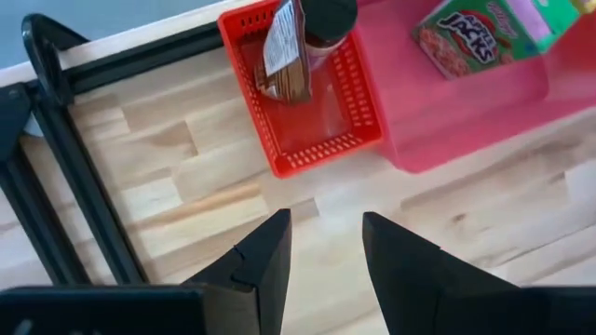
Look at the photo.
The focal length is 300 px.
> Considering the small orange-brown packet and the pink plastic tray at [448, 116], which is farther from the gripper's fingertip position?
the pink plastic tray
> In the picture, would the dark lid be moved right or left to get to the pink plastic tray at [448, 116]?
right
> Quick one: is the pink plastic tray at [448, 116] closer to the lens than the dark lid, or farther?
farther
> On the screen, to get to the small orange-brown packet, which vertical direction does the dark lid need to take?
down
